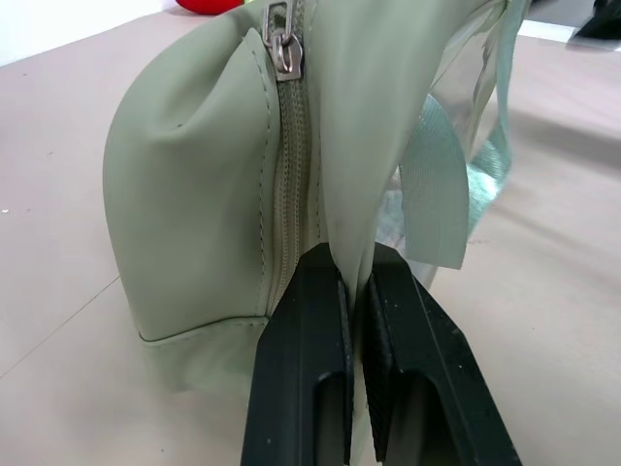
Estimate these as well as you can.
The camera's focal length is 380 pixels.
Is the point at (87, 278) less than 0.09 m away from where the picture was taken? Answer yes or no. No
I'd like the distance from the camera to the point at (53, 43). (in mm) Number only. 528
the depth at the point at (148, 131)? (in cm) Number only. 9.6
